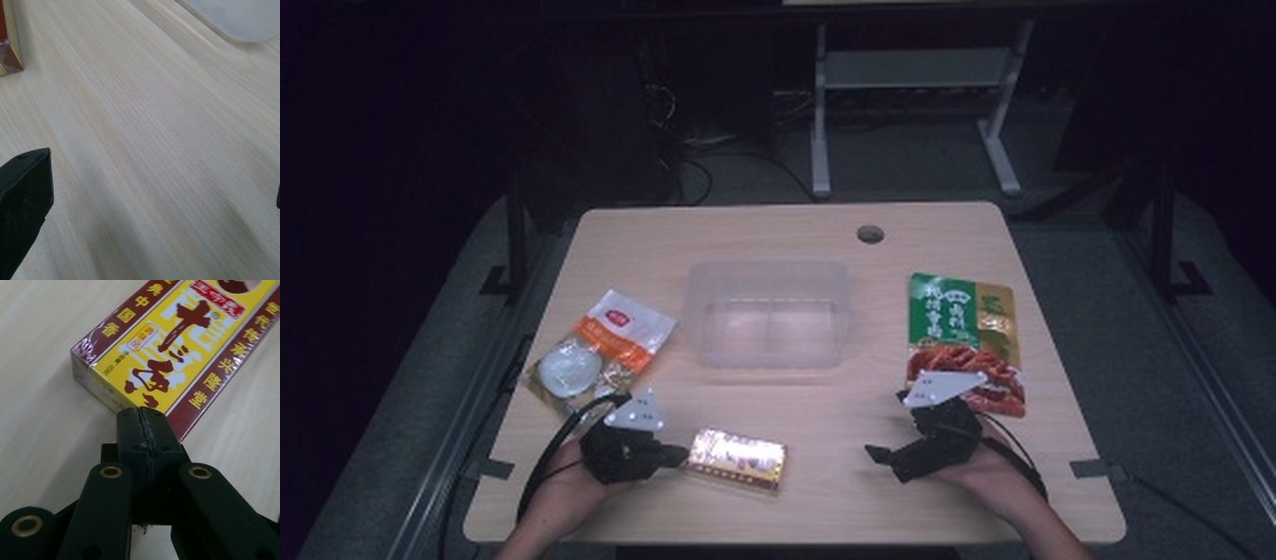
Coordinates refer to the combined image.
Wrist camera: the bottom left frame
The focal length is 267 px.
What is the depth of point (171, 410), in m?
0.103
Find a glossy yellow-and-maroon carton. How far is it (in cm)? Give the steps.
Pixel: (187, 344)
Opposite edges: (141, 288), (240, 365)
Size in pixels = sqrt((240 - 141)**2 + (365 - 288)**2) = 125 px
Real size ~ 5.7 cm
Distance = focal length * real size / size in pixels = 267 * 5.7 / 125 = 12.2 cm
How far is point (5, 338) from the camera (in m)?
0.137
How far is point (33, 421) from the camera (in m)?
0.124
